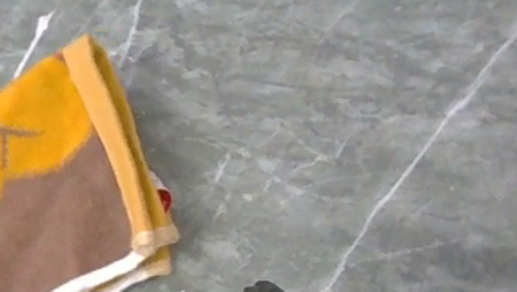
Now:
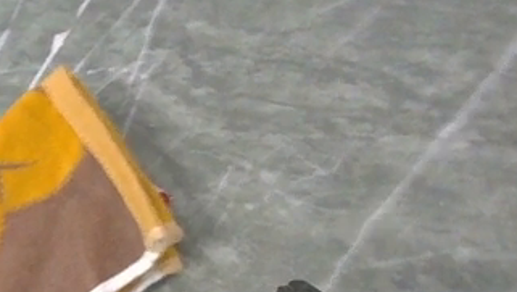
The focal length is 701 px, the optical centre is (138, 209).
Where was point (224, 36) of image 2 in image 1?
[216, 12]
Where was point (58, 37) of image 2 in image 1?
[42, 20]
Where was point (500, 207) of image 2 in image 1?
[512, 190]
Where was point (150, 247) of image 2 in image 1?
[136, 249]
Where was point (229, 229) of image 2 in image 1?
[227, 222]
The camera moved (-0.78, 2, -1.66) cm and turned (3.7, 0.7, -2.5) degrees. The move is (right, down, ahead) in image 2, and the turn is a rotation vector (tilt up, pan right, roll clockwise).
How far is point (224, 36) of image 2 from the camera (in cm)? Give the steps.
In image 1: (216, 12)
Lens distortion: small
With the camera's turn undone = (216, 12) rotated by (-3.7, -0.7, 2.5) degrees = (214, 64)
Parallax in y = 64 - 36 = 28 px
Pixels from centre = 64 - 209 = -145 px
Depth = (focal length * move down - pixels from centre * move ahead) / parallax = (701 * 2 - (-145) * (-1.66)) / 28 = (1402 - 240.7) / 28 = 1161.3 / 28 = 41.5 cm
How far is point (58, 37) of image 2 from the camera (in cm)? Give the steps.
In image 1: (42, 20)
Lens distortion: small
With the camera's turn undone = (42, 20) rotated by (-3.7, -0.7, 2.5) degrees = (42, 63)
Parallax in y = 63 - 37 = 26 px
Pixels from centre = 63 - 209 = -146 px
Depth = (focal length * move down - pixels from centre * move ahead) / parallax = (701 * 2 - (-146) * (-1.66)) / 26 = (1402 - 242.36) / 26 = 1159.64 / 26 = 44.6 cm
